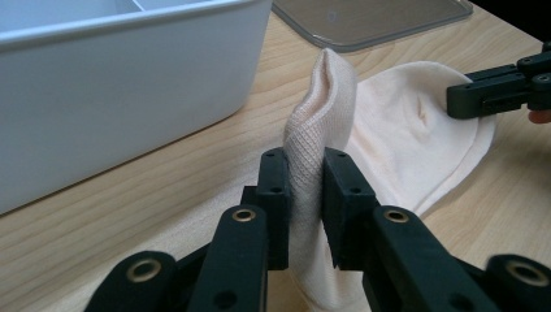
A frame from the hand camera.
| estimated depth of the sock near (x=402, y=130) (centimetres) | 19 |
| the surface at (x=447, y=57) vs the surface at (x=332, y=104) closest | surface at (x=332, y=104) |
| the surface at (x=190, y=164) vs the surface at (x=94, y=154) nearer | surface at (x=94, y=154) |
| the surface at (x=109, y=83) depth value (centimetres) | 10 |
| distance the surface at (x=332, y=104) to the sock near (x=402, y=130) (centimetres) | 9 |
| direct distance the surface at (x=317, y=243)–the surface at (x=94, y=154) (centimetres) | 10 |
| real distance the surface at (x=109, y=83) to the surface at (x=105, y=34) (centimetres) | 2 |
| depth at the surface at (x=317, y=243) (centimetres) | 10 |
